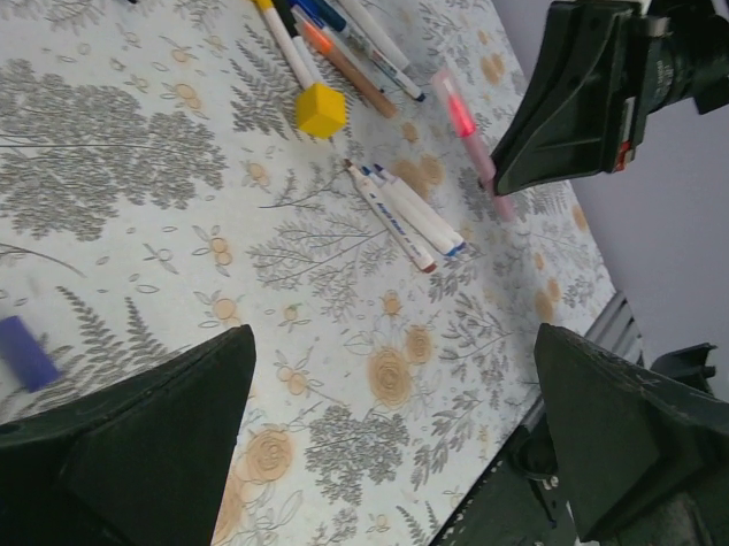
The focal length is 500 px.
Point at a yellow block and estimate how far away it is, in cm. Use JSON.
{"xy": [320, 104], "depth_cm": 33.8}
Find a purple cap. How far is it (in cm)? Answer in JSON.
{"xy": [8, 336], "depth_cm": 19.3}
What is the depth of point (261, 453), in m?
0.26
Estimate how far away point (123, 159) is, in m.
0.25
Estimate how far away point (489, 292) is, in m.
0.47
